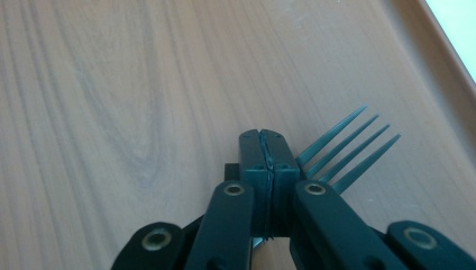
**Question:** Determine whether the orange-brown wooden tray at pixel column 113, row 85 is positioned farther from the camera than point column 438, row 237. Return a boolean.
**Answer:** True

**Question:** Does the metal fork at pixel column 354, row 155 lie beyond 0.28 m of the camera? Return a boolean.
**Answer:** False

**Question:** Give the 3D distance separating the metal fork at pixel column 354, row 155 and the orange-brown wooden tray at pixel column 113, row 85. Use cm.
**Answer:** The distance is about 12.3 cm.

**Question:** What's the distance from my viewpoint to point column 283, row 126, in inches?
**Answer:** It's roughly 4.6 in from the lens.

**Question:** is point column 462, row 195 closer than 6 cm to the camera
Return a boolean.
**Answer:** False

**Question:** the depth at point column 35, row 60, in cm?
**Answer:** Maybe 12.7 cm.

